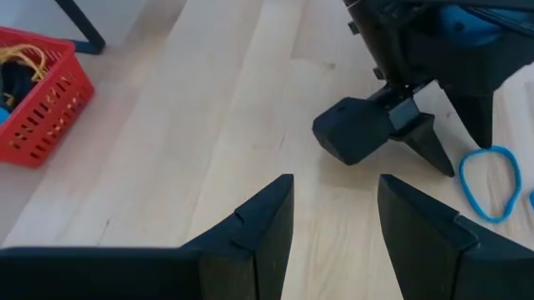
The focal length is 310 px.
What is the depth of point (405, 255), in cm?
8.3
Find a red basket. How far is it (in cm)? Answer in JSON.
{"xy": [43, 117], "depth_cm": 25.3}
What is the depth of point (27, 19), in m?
0.357
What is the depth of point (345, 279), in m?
0.222
